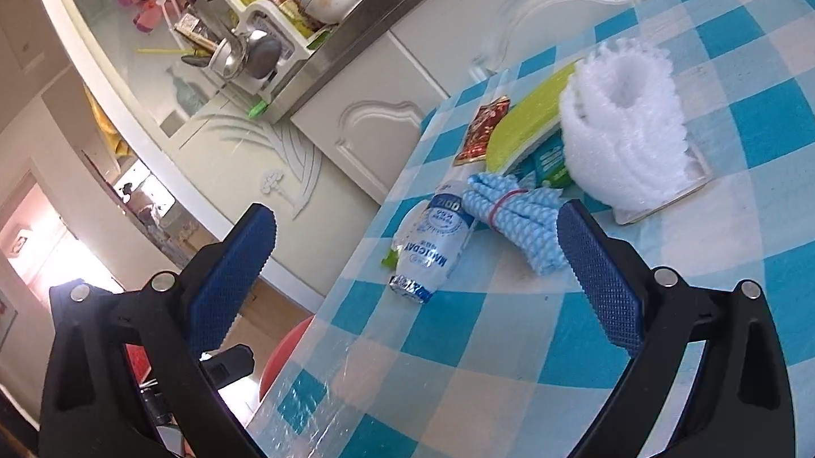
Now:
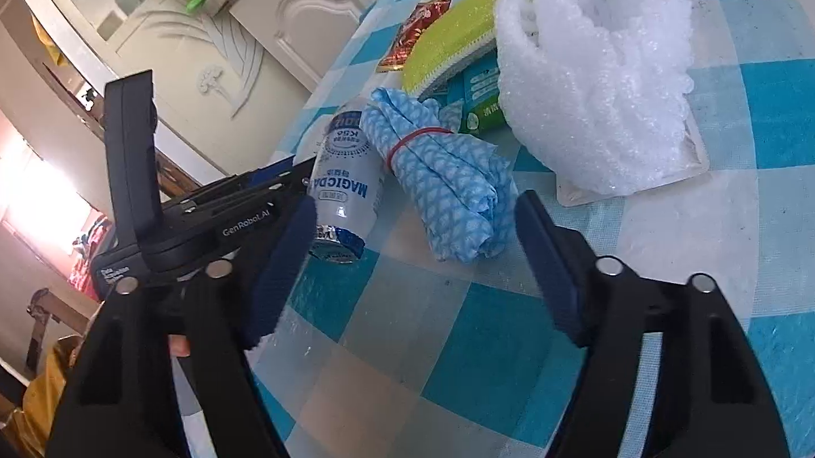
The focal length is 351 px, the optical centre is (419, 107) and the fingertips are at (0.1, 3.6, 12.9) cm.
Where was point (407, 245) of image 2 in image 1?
[508, 280]
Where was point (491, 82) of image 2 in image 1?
[556, 156]
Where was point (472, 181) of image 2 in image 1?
[550, 213]
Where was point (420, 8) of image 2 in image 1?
[484, 110]
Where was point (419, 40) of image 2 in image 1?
[492, 135]
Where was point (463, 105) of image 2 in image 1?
[536, 175]
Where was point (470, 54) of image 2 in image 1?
[539, 138]
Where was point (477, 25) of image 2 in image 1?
[542, 116]
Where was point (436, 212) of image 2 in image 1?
[532, 240]
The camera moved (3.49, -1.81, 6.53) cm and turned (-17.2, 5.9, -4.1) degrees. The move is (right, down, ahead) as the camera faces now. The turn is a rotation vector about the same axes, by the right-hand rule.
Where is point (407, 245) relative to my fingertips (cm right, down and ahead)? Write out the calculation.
Match in image 1: (508, 280)
Lens distortion: too large to triangulate
Estimated depth ≈ 16.6 cm
Right of the camera ≈ -0.6 cm
Down from the camera ≈ 6.9 cm
Offset = (right, down, depth) - fingertips = (-0.6, 6.9, 16.6) - (0.1, 3.6, 12.9) = (-0.7, 3.3, 3.7) cm
Between the fingers? no
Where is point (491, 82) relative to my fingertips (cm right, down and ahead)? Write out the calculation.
Match in image 1: (556, 156)
Lens distortion: too large to triangulate
Estimated depth ≈ 18.7 cm
Right of the camera = (x - centre x) * depth / focal length = (491 - 419) * 18.7 / 351 = 3.8 cm
Down from the camera = (y - centre y) * depth / focal length = (82 - 107) * 18.7 / 351 = -1.3 cm
Offset = (right, down, depth) - fingertips = (3.8, -1.3, 18.7) - (0.1, 3.6, 12.9) = (3.7, -4.9, 5.8) cm
Between the fingers? no
